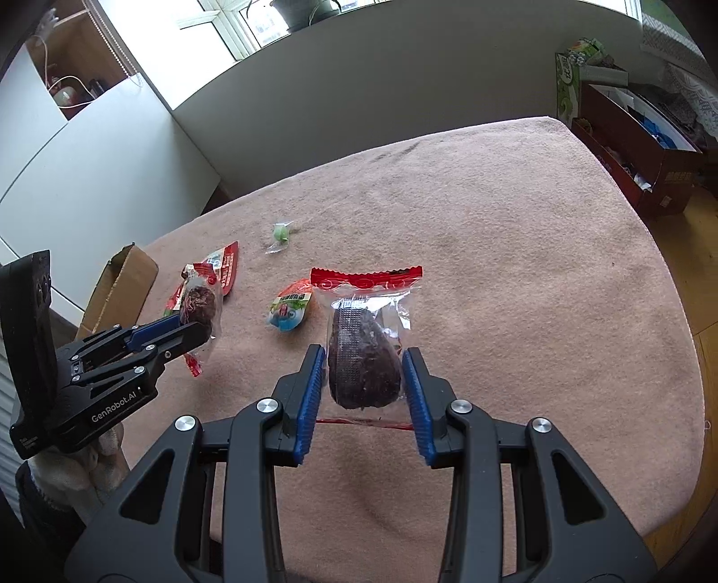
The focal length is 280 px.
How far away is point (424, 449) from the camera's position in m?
0.067

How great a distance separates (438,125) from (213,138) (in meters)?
0.689

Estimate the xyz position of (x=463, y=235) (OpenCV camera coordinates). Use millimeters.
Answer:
(79, -37, 199)

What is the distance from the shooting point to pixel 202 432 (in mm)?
63

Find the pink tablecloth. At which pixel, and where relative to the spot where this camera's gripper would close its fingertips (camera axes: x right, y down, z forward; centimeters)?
(493,246), offset (9.6, -6.3, 5.4)

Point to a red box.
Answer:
(637, 148)

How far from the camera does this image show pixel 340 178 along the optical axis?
0.982ft

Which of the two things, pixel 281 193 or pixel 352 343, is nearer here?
pixel 352 343

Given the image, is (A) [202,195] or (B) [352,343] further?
(A) [202,195]

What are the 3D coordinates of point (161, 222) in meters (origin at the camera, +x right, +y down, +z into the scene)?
(-0.541, -0.166, 0.600)

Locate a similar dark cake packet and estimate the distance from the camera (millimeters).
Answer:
(363,358), 101 millimeters

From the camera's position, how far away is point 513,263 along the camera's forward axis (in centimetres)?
17.1

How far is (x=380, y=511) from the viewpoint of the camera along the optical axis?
0.116 meters

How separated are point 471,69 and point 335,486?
0.827m

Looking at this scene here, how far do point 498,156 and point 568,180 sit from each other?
0.252 feet

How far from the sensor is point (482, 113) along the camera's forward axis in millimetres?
613

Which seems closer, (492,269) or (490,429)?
(490,429)

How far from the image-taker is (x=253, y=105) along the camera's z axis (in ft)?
2.043

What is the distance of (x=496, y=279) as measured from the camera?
0.556 ft

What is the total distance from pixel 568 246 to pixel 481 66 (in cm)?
65.0
